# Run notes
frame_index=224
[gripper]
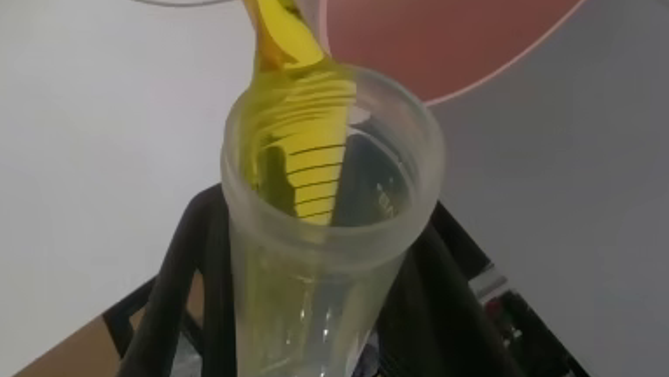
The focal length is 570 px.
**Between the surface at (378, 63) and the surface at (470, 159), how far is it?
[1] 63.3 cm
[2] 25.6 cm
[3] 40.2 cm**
[2] 25.6 cm

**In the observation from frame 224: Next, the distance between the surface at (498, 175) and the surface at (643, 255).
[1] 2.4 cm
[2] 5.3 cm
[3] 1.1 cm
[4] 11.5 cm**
[4] 11.5 cm

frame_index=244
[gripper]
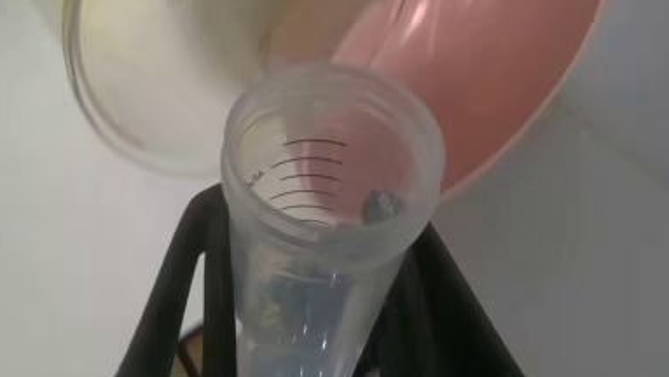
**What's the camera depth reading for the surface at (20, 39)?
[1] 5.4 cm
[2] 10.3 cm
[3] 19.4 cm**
[3] 19.4 cm

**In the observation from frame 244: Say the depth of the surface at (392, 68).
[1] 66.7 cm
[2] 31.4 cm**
[2] 31.4 cm

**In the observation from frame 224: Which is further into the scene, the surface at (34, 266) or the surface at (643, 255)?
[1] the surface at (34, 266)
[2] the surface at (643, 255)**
[2] the surface at (643, 255)

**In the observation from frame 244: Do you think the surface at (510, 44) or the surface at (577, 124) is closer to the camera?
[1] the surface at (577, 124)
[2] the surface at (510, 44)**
[2] the surface at (510, 44)

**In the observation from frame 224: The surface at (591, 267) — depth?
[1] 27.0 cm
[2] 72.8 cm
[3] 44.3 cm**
[3] 44.3 cm

